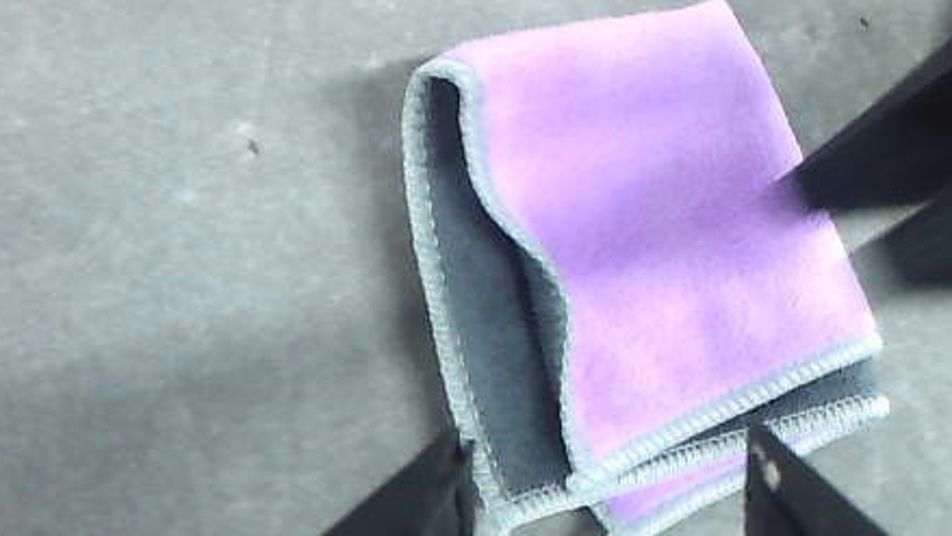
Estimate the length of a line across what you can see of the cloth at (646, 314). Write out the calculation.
True size ~ 13.4 cm
Edges: (557, 26), (704, 501)
Apparent size = sqrt((704 - 557)**2 + (501 - 26)**2) = 497 px
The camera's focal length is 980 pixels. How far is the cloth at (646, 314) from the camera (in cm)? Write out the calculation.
Depth = focal length * true size / apparent size = 980 * 13.4 / 497 = 26.4 cm
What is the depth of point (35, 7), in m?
0.259
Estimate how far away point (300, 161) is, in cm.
26.9
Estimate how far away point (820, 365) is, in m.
0.258
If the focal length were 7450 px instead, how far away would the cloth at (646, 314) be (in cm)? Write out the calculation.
Depth = focal length * true size / apparent size = 7450 * 13.4 / 497 = 200.9 cm
